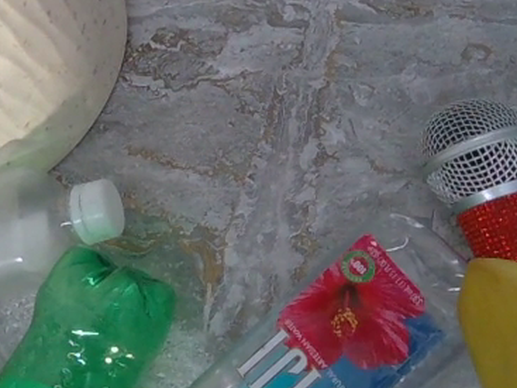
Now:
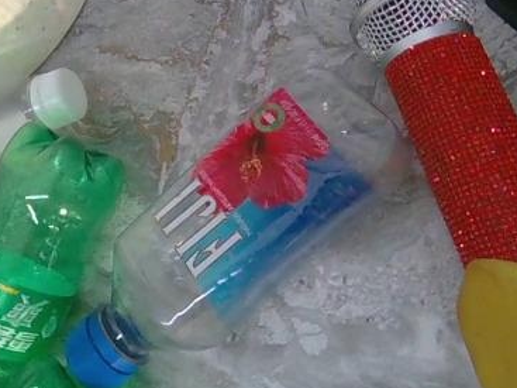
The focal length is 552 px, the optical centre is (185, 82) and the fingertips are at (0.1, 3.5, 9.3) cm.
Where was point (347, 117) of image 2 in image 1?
[435, 268]
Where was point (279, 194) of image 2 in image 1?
[378, 354]
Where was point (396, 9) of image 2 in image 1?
[480, 160]
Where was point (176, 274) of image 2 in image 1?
out of view
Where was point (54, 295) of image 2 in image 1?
out of view
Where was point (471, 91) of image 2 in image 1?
out of view
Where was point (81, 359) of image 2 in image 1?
out of view
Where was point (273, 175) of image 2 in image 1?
[370, 332]
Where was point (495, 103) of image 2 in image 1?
out of view
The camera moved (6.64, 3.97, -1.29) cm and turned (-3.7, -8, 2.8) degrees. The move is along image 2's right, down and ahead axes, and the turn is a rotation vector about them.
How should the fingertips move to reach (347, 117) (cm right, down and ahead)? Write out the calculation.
In image 1: (435, 268)
Lens distortion: small
With the camera's turn undone = (435, 268) rotated by (3.7, 8, -2.8) degrees = (537, 227)
Parallax in x = 537 - 347 = 190 px
Pixels from centre = 537 - 185 = 352 px
Depth = (focal length × move right - pixels from centre × move ahead) / parallax = (552 × 6.64 - 352 × (-1.29)) / 190 = (3665.28 - (-454.08)) / 190 = 4119.36 / 190 = 21.7 cm
Right of the camera = (x - centre x) × depth / focal length = (347 - 185) × 21.7 / 552 = 6.4 cm
Down from the camera = (y - centre y) × depth / focal length = (117 - 82) × 21.7 / 552 = 1.4 cm
Offset = (right, down, depth) - fingertips = (6.4, 1.4, 21.7) - (0.1, 3.5, 9.3) = (6.3, -2.1, 12.4) cm
Between the fingers? no
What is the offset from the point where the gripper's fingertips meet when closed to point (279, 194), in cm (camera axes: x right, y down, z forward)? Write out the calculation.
In image 1: (378, 354)
Lens distortion: small
With the camera's turn undone = (378, 354) rotated by (3.7, 8, -2.8) degrees = (475, 314)
Parallax in x = 475 - 279 = 196 px
Pixels from centre = 475 - 185 = 290 px
Depth = (focal length × move right - pixels from centre × move ahead) / parallax = (552 × 6.64 - 290 × (-1.29)) / 196 = (3665.28 - (-374.1)) / 196 = 4039.38 / 196 = 20.6 cm
Right of the camera = (x - centre x) × depth / focal length = (279 - 185) × 20.6 / 552 = 3.5 cm
Down from the camera = (y - centre y) × depth / focal length = (194 - 82) × 20.6 / 552 = 4.2 cm
Offset = (right, down, depth) - fingertips = (3.5, 4.2, 20.6) - (0.1, 3.5, 9.3) = (3.4, 0.7, 11.3) cm
Between the fingers? no
